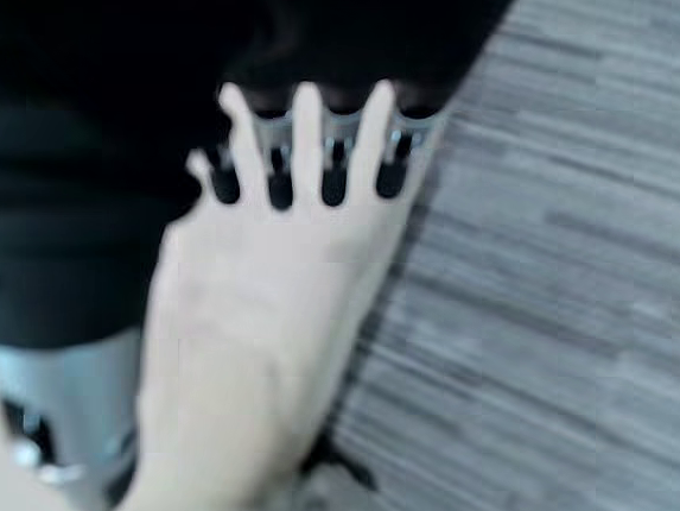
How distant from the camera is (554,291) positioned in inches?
24.52

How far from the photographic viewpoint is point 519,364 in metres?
0.59

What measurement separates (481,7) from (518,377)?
23.92 inches

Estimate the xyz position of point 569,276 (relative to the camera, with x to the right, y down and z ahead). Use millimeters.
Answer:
(363, 34, 629)

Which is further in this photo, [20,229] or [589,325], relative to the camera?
[589,325]

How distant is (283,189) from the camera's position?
17.1 cm

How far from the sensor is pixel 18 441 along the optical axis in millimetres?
77

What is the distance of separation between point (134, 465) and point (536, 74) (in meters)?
0.90

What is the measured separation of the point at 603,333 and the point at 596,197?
0.23 metres

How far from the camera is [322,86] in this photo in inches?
3.72

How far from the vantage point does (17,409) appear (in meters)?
0.07

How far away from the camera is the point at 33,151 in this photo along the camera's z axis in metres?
0.06

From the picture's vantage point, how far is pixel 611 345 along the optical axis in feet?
1.93

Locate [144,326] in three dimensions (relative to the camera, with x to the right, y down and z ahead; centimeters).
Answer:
(-4.5, 1.6, 8.2)

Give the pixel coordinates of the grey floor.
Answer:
[579, 254]

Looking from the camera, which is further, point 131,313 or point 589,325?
point 589,325

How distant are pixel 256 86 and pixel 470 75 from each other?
0.81m

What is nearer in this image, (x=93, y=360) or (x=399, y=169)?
(x=93, y=360)
